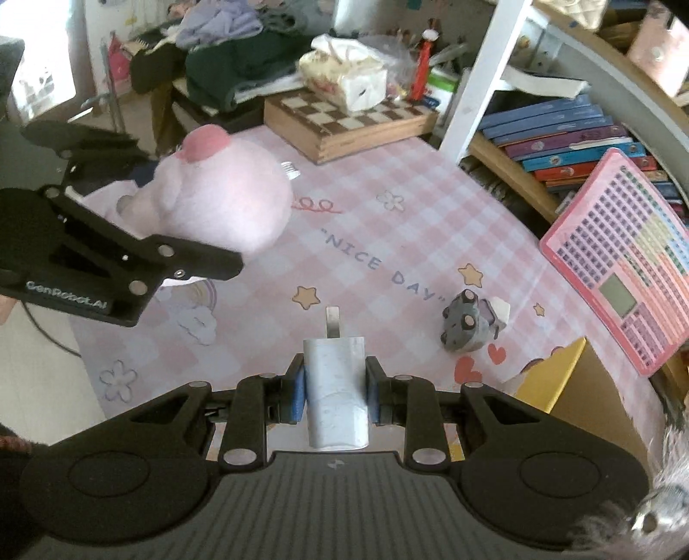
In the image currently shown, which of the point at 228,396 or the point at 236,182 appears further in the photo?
the point at 236,182

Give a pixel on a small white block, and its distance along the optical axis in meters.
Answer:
[500, 308], 0.315 meters

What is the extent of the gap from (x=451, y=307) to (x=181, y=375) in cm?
26.8

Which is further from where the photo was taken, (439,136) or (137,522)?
(439,136)

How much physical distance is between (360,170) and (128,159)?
347 millimetres

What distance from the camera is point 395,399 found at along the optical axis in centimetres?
9.5

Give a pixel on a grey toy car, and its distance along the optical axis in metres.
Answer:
(465, 328), 0.281 metres

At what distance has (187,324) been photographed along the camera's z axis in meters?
0.277

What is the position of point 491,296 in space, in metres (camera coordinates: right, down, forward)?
(0.195, 0.012, 0.359)

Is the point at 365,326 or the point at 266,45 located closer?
the point at 365,326

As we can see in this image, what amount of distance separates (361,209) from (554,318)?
0.302m

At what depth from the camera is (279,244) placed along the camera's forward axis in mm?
346

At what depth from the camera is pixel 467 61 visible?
522mm

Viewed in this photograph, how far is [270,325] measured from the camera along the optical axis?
0.960 ft

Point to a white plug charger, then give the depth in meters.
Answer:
[336, 388], 0.120 meters

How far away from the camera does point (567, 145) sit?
39.4cm

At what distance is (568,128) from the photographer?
37.9 centimetres

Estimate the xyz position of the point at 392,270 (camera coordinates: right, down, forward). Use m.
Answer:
(0.066, -0.018, 0.353)

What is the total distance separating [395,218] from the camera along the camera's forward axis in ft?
1.314

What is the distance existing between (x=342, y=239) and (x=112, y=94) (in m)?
0.976
